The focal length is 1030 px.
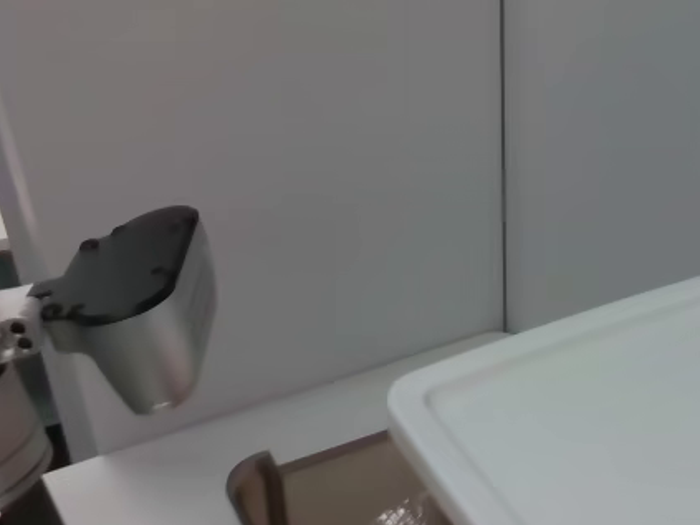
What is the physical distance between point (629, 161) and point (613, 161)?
16 millimetres

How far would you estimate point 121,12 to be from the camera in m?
0.70

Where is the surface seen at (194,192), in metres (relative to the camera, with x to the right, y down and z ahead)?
(-0.119, -0.053, 0.793)

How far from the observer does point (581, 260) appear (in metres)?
0.92

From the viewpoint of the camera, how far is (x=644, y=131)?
803 mm

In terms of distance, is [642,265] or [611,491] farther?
[642,265]

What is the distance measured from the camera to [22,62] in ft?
2.29

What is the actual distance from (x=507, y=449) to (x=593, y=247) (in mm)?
511

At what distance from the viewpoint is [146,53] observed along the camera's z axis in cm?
72.4

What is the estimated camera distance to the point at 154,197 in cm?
78.2

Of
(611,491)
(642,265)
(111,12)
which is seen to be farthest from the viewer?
(642,265)

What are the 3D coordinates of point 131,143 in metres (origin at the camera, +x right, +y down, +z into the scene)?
(-0.158, -0.087, 0.752)

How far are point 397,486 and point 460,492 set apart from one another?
71mm

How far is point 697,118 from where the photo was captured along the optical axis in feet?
2.50

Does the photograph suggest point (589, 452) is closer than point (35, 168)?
Yes

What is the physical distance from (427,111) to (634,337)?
415 mm

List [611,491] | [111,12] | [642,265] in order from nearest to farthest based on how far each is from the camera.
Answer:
[611,491]
[111,12]
[642,265]

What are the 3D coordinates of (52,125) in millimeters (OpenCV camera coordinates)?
(-207, -96, 725)

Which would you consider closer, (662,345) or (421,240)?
(662,345)

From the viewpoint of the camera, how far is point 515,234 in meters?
0.97

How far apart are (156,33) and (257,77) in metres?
0.08

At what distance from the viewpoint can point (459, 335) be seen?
100.1cm

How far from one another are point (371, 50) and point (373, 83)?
2.7 cm
